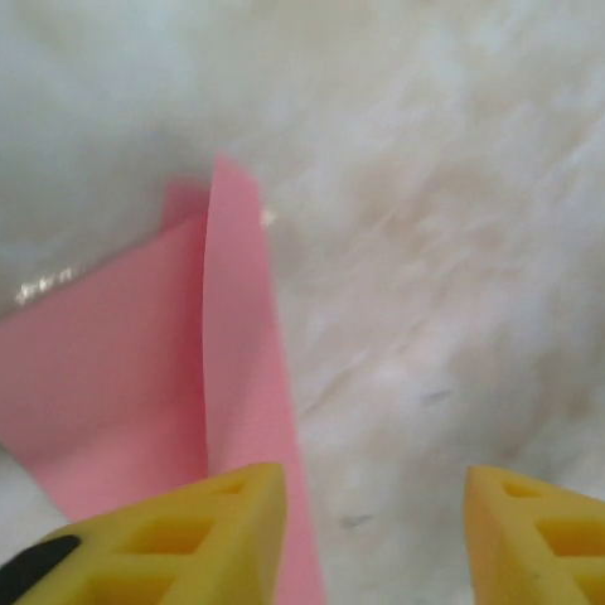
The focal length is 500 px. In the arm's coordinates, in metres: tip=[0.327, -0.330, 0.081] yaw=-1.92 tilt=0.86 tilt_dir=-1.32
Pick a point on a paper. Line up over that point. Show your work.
Paper: at (136, 383)
Where the gripper would land: (227, 429)
Gap right in the image ≈ -0.024 m
Gap up in the image ≈ 0.015 m
Image right, in the arm's axes = (cos(yaw), sin(yaw)) = (cos(-1.92), sin(-1.92)) = (-0.342, -0.940)
Image up, in the arm's axes = (-sin(yaw), cos(yaw)) = (0.940, -0.342)
Move = gap right × image right + gap up × image up = -0.024 × (-0.342, -0.940) + 0.015 × (0.940, -0.342) = (0.022, 0.017) m
Target = tip + move = (0.327, -0.330) + (0.022, 0.017) = (0.349, -0.313) m
Length of the move = √(0.022² + 0.017²) = 0.028 m
Lined up before the move (within 0.02 m)? 0.028 ≥ 0.02, so no
